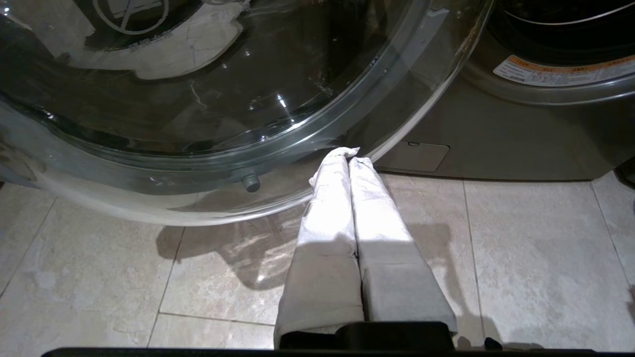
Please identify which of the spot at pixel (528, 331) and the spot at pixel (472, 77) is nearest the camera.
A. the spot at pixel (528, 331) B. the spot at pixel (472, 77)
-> B. the spot at pixel (472, 77)
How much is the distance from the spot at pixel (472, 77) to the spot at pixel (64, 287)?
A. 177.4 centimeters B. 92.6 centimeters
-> B. 92.6 centimeters
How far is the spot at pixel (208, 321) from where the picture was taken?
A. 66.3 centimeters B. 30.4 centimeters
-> A. 66.3 centimeters
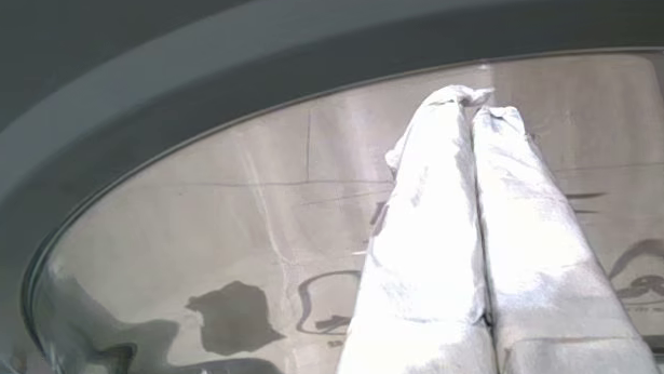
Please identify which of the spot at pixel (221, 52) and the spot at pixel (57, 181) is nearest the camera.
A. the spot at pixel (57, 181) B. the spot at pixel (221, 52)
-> B. the spot at pixel (221, 52)
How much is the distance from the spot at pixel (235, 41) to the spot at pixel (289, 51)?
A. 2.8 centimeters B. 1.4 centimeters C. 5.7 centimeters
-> B. 1.4 centimeters
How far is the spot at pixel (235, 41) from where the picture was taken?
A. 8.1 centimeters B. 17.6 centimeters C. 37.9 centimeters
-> B. 17.6 centimeters
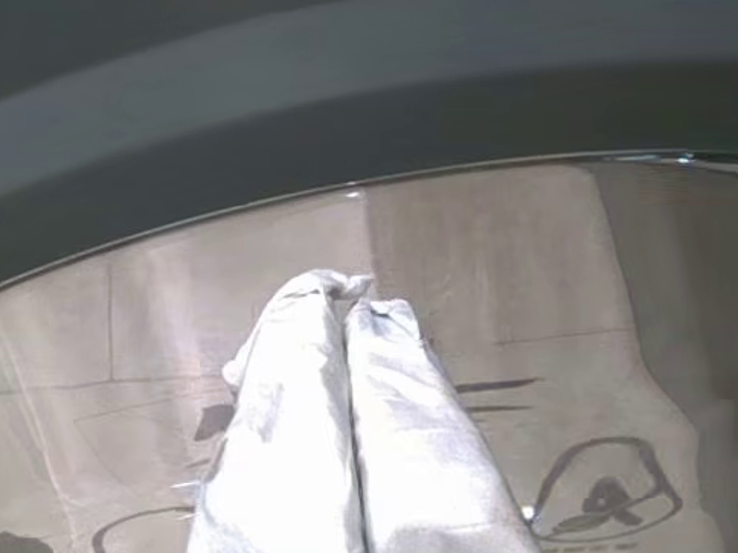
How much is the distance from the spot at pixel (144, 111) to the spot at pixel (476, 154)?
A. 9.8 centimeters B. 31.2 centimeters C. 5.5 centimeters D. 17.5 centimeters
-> C. 5.5 centimeters
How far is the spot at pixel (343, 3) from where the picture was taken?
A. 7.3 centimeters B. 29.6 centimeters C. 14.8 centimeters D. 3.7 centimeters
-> C. 14.8 centimeters
